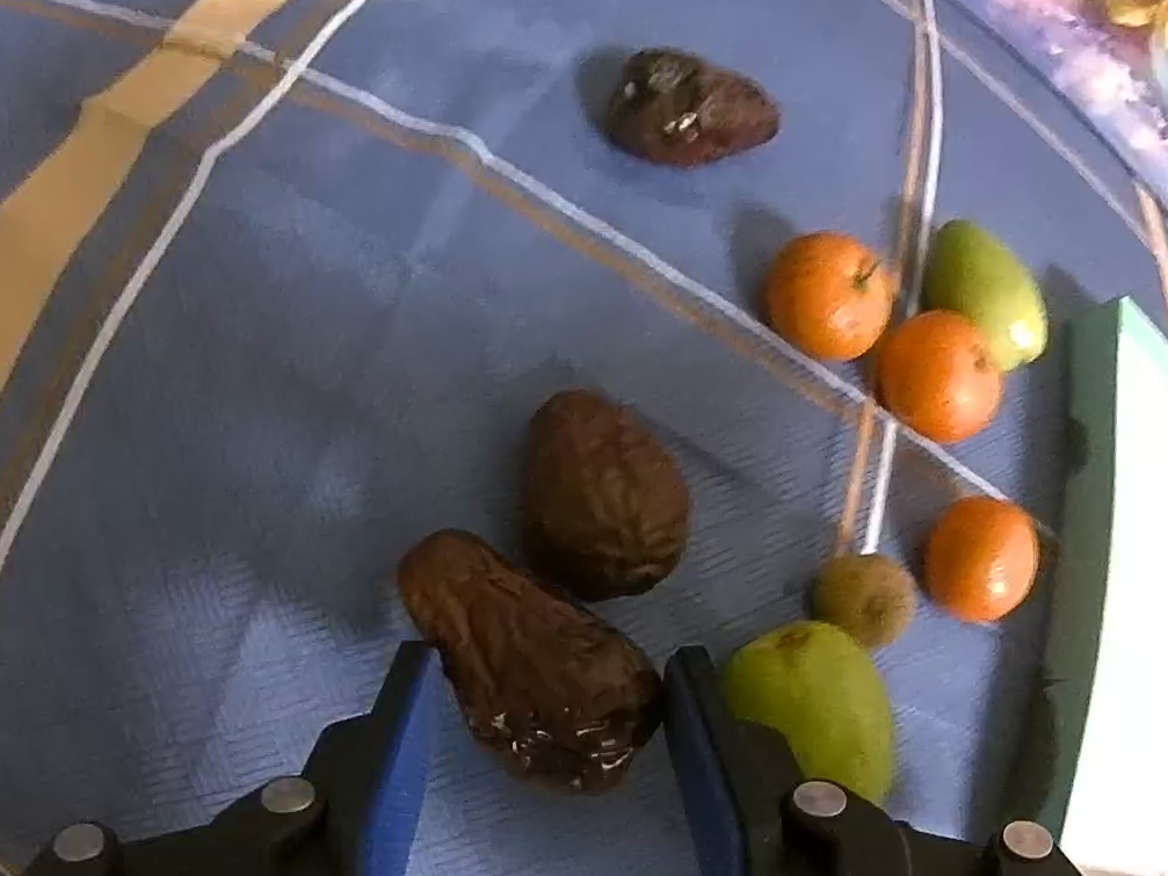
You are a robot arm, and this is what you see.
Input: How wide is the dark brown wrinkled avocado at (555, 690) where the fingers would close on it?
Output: I'd say 2.9 cm.
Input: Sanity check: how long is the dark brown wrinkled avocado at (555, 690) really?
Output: 5.2 cm end to end.
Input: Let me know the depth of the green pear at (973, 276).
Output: 18.5 cm.
